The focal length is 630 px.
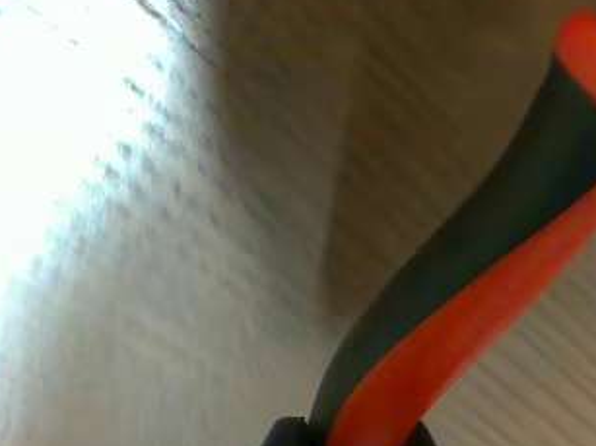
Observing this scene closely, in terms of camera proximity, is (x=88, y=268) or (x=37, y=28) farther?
(x=88, y=268)

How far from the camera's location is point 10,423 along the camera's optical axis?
0.384 ft

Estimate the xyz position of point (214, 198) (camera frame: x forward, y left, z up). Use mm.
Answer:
(90, 11, 3)

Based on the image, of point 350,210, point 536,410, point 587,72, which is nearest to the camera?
point 587,72

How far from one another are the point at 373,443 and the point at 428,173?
37 millimetres

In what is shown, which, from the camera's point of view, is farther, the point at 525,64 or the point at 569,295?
the point at 569,295

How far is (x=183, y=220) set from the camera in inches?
3.62

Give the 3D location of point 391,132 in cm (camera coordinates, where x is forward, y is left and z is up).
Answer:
(8.4, -1.3, 1.2)

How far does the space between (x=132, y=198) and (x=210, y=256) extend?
0.01 meters

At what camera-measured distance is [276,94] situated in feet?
0.27

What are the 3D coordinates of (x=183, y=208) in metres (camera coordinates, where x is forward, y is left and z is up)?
(0.091, 0.016, 0.002)

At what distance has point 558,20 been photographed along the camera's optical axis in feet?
0.25

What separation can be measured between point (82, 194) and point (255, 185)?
0.02 m

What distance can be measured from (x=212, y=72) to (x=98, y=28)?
0.55 inches

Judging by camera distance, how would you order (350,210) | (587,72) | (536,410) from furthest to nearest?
(536,410) > (350,210) > (587,72)

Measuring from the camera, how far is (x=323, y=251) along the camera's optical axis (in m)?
0.10

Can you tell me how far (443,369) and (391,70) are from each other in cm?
3.8

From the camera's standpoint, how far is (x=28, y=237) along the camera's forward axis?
0.09 meters

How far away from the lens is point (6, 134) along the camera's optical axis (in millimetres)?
85

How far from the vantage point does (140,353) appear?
10.7 centimetres

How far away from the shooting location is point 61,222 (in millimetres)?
92
